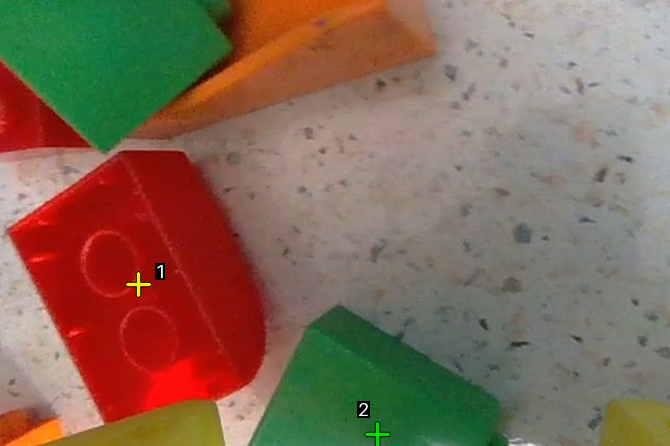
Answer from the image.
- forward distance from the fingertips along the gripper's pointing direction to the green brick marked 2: 1 centimetre
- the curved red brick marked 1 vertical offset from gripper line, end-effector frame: up by 1 centimetre
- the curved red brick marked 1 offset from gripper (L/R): left by 5 centimetres
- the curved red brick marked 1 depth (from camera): 11 centimetres
